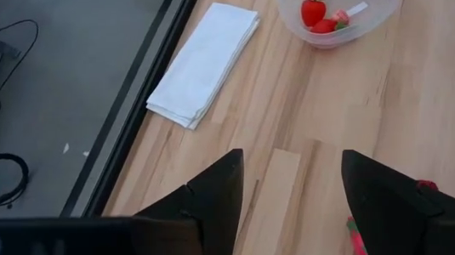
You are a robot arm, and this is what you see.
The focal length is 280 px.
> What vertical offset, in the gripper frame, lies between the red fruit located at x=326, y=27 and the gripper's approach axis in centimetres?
4.0 up
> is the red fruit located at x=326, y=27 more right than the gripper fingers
yes
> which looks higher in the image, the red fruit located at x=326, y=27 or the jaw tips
the red fruit located at x=326, y=27
